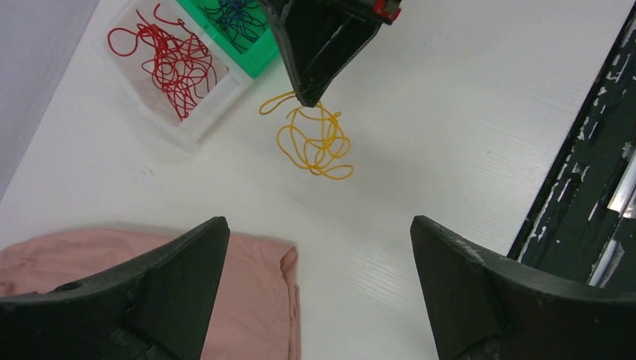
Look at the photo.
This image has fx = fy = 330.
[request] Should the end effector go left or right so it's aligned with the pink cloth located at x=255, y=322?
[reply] Left
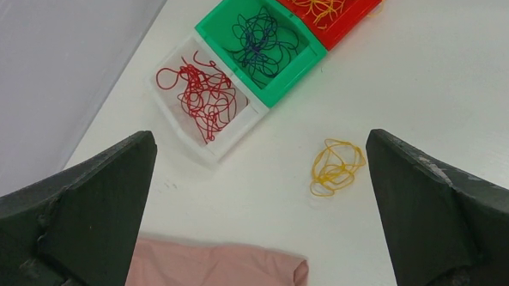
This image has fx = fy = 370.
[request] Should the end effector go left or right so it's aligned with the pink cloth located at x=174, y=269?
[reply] Left
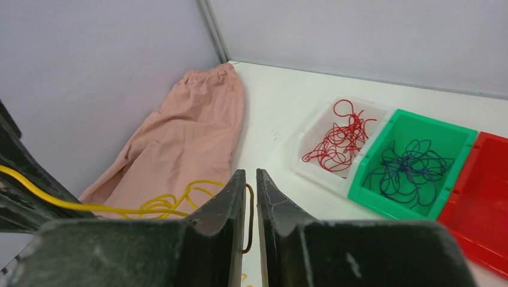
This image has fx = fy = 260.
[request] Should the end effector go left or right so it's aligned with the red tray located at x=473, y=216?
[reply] Right
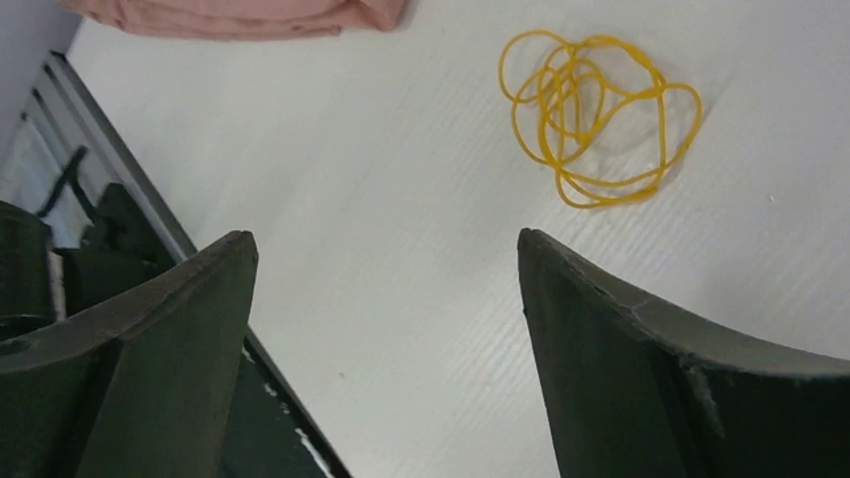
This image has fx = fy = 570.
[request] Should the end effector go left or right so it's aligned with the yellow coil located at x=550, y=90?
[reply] Right
